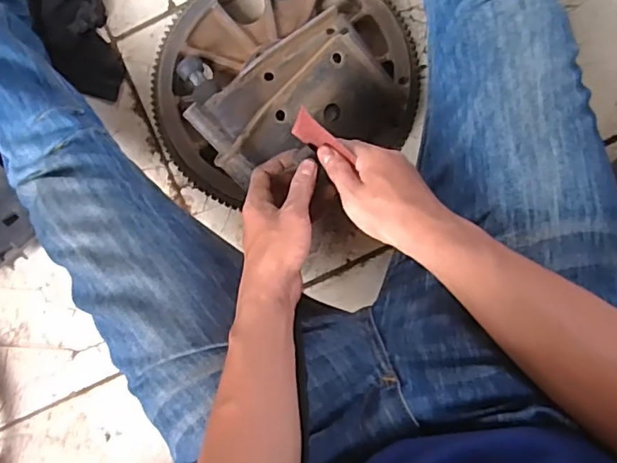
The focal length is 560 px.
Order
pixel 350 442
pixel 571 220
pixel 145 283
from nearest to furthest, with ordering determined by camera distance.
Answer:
pixel 350 442 < pixel 571 220 < pixel 145 283

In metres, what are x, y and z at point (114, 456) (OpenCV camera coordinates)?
(-0.239, 0.276, 0.682)

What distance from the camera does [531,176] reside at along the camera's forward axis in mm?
442

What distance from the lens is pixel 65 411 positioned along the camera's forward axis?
691 millimetres

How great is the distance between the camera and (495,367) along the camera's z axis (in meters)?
0.407

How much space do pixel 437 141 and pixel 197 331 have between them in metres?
0.273

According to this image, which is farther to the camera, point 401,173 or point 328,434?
point 401,173

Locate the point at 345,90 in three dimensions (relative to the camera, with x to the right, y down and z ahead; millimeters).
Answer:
(41, -158, 620)

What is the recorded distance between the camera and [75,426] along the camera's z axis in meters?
0.686

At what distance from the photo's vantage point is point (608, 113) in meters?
0.682

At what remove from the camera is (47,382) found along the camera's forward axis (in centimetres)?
69.6

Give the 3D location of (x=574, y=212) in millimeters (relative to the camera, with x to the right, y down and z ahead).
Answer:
(198, -15, 425)

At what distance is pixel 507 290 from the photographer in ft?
1.254

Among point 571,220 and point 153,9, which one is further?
point 153,9

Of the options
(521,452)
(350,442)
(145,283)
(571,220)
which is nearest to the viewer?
(521,452)

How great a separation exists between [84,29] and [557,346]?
25.64 inches

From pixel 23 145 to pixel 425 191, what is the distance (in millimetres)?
413

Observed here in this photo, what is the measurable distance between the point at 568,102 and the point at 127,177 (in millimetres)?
395

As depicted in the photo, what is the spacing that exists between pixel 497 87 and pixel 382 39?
228 millimetres

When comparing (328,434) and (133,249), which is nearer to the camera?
(328,434)

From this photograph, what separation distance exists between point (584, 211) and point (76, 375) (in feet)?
1.970

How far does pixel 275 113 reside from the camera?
23.71 inches

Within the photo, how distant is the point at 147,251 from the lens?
48.6 centimetres
